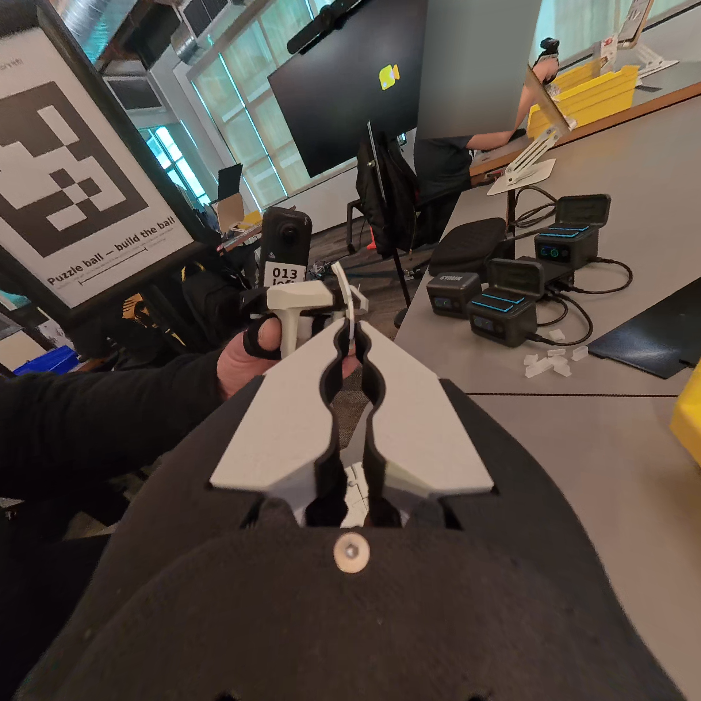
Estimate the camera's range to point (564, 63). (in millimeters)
3226 millimeters

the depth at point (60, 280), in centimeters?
41.2 centimeters

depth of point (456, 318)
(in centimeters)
47.6 centimeters

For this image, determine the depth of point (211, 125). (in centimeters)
477.5 centimeters

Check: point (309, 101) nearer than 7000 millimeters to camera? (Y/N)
Y

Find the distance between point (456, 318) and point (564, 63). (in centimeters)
467.7 centimeters

